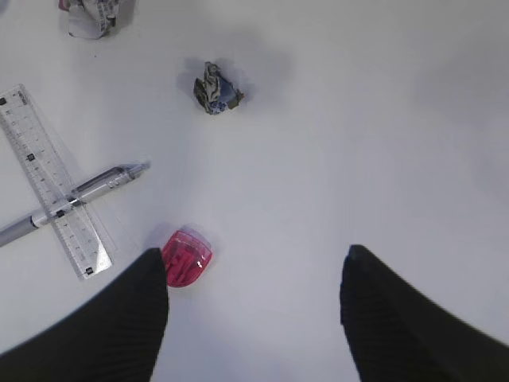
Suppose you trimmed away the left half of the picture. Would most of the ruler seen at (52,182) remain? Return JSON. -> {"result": "no"}
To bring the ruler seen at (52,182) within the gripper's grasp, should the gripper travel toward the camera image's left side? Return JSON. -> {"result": "yes"}
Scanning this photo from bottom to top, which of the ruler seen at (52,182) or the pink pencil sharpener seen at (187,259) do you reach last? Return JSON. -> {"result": "the ruler"}
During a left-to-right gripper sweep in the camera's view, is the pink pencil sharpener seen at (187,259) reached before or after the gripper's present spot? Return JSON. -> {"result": "before"}
